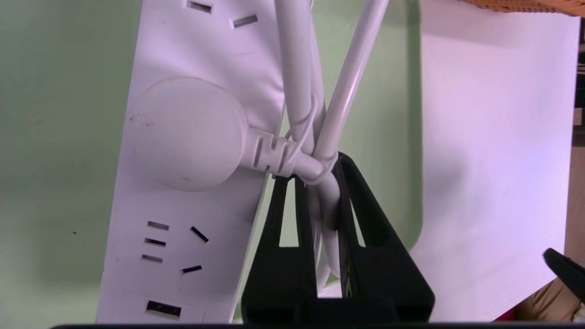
For this image, determine the depth of the surface at (558, 132).
A: 27.5 cm B: 46.7 cm
B
how far away is the surface at (115, 29) from the camera in this shot
A: 27.6 cm B: 17.1 cm
B
Can you tell how far the surface at (110, 116) is from the camera?
A: 65.8 cm B: 33.9 cm C: 17.4 cm
C
